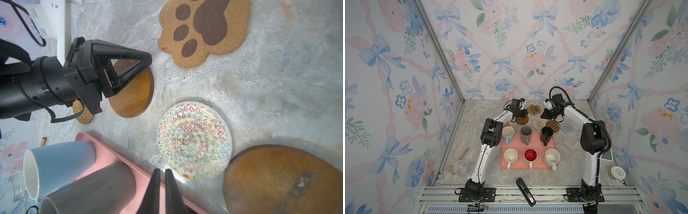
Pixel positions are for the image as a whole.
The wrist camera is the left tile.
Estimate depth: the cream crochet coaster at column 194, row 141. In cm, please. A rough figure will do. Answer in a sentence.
The cream crochet coaster at column 194, row 141 has a depth from the camera of 17 centimetres.

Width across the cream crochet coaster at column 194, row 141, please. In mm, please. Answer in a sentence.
A grasp on the cream crochet coaster at column 194, row 141 requires a jaw opening of about 106 millimetres.

